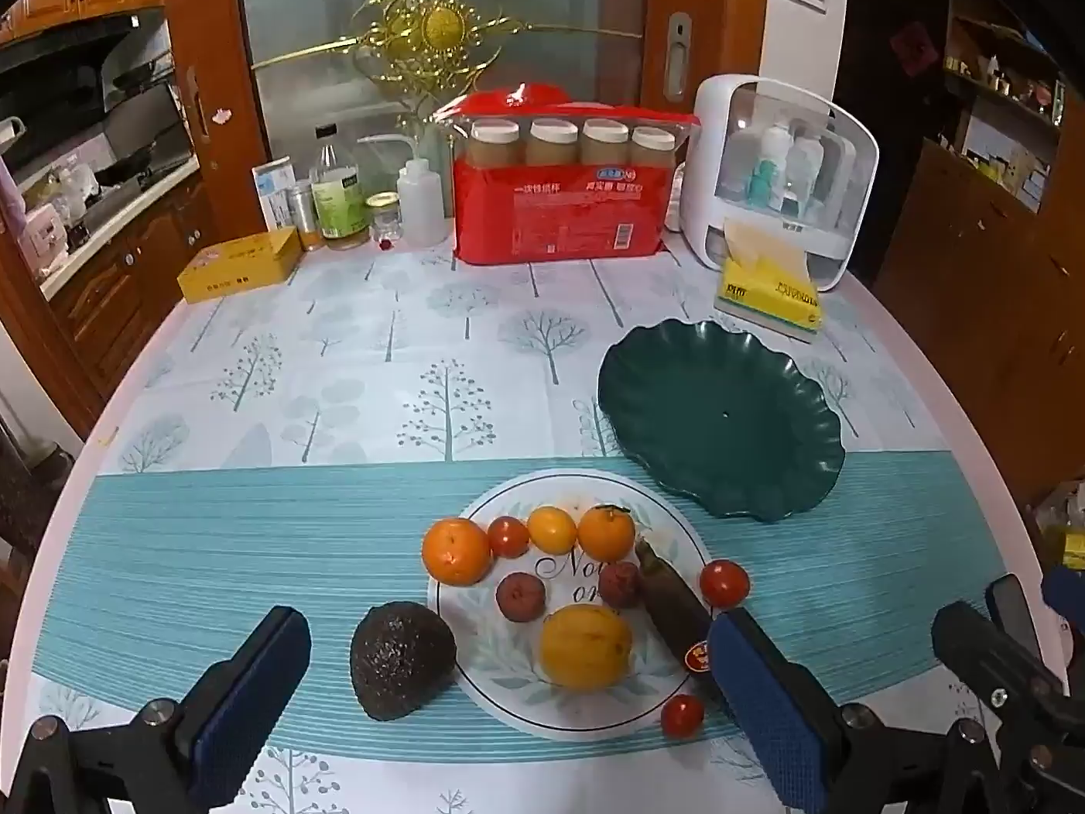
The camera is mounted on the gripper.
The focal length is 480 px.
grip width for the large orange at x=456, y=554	4 cm
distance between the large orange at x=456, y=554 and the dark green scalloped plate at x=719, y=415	27 cm
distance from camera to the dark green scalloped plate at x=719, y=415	40 cm
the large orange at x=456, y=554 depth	30 cm
